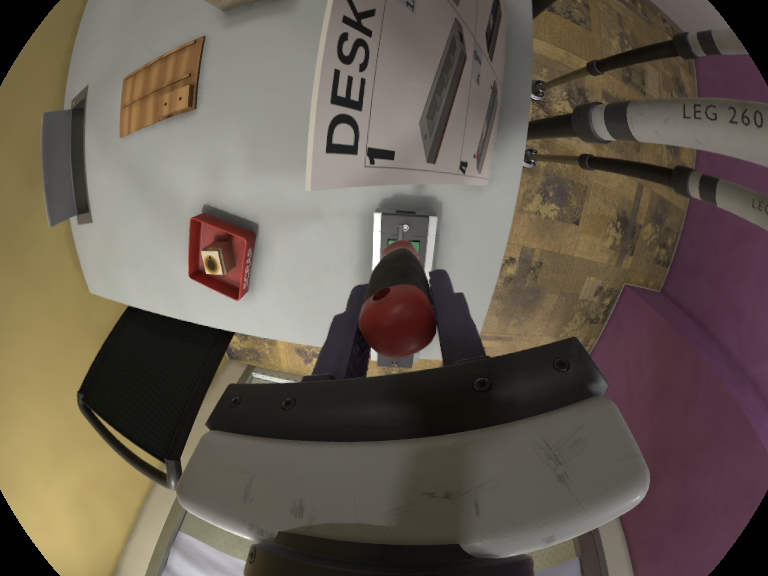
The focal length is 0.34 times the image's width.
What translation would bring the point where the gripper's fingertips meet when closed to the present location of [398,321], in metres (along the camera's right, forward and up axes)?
(-0.005, -0.052, -0.011)

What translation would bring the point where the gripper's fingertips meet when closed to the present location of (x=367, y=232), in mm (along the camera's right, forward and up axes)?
(-34, 213, 81)

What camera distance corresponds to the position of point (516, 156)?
29.6 centimetres

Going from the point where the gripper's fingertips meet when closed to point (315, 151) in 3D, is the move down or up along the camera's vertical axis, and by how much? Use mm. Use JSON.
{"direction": "up", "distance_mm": 50}

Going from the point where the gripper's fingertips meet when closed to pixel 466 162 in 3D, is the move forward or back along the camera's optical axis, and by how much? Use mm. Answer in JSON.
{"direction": "forward", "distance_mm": 63}

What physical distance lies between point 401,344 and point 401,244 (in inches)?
3.47

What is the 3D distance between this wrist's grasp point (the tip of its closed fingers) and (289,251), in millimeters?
288

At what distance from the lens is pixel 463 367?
0.06 m

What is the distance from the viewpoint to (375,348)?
4.36 inches

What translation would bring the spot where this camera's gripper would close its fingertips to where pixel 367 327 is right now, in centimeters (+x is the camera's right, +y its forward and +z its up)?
(-1.7, -4.7, -1.4)

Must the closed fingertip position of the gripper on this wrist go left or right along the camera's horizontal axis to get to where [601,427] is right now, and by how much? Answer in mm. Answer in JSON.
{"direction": "right", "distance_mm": 32}

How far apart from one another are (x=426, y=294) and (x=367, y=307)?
2.7 cm

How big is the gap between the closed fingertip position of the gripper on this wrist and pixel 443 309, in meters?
0.05

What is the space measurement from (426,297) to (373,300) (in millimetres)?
23

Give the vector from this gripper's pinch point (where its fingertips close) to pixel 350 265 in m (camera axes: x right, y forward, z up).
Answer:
(-0.061, 0.239, 0.036)

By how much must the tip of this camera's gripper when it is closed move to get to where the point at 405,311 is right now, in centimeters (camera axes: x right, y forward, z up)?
(-0.2, -5.2, -0.7)

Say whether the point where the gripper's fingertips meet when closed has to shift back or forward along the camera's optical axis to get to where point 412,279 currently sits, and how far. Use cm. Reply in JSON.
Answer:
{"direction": "back", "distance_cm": 3.6}

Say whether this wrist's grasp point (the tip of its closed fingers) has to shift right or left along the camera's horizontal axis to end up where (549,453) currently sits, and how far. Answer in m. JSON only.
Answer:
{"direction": "right", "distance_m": 0.020}

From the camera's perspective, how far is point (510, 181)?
1.028 ft

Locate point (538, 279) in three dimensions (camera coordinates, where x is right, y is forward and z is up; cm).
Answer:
(77.4, 115.3, 4.3)
